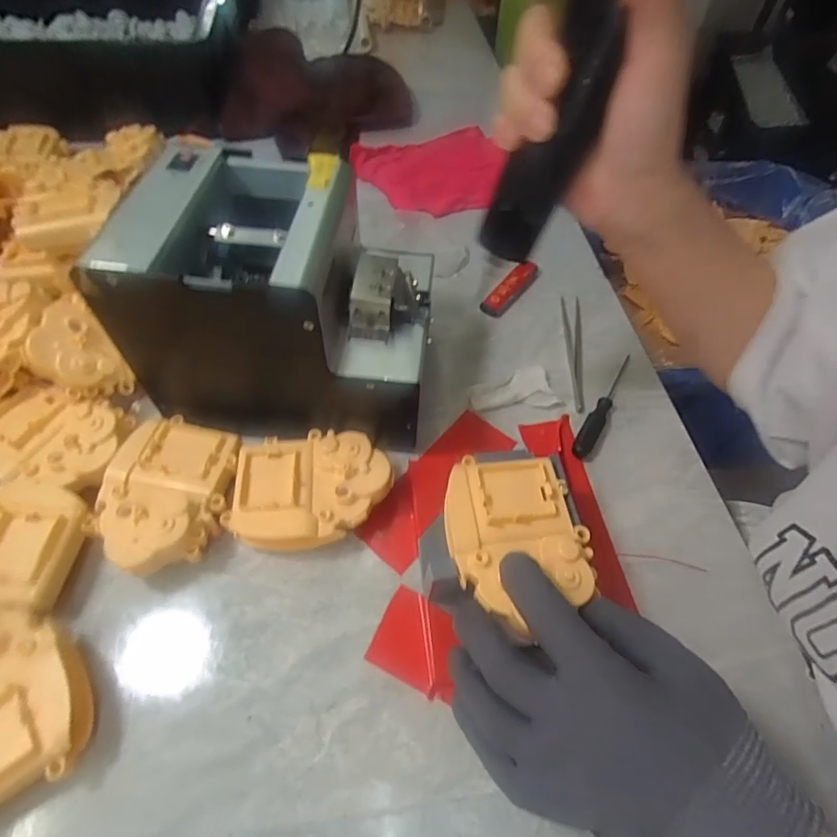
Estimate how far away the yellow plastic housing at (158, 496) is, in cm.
31.2
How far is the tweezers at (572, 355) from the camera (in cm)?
42.1
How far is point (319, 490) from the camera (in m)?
0.297
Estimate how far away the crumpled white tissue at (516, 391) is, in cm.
39.1
